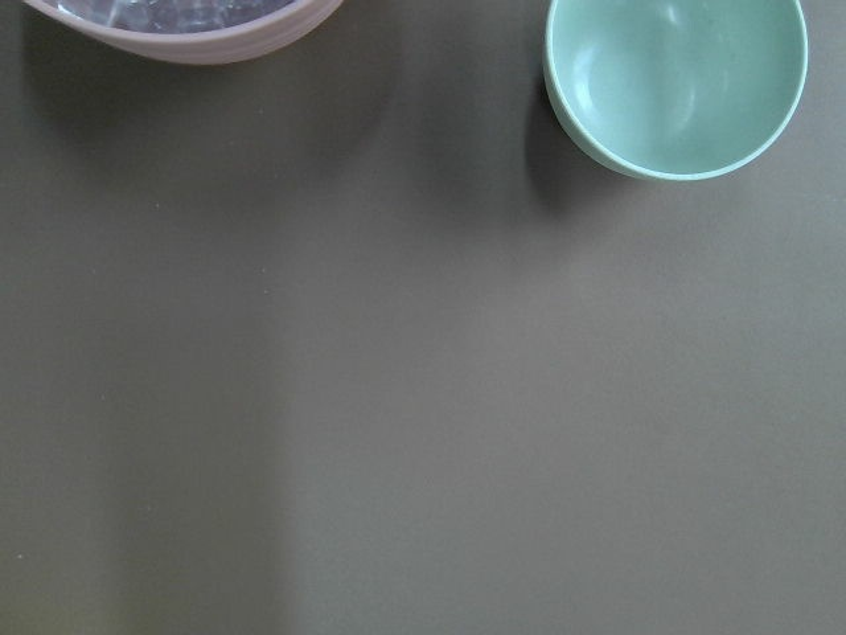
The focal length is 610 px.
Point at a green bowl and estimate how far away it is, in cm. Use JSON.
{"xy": [668, 89], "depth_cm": 34.8}
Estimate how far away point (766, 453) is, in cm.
36.0
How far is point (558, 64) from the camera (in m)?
0.338
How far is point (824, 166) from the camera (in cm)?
36.4
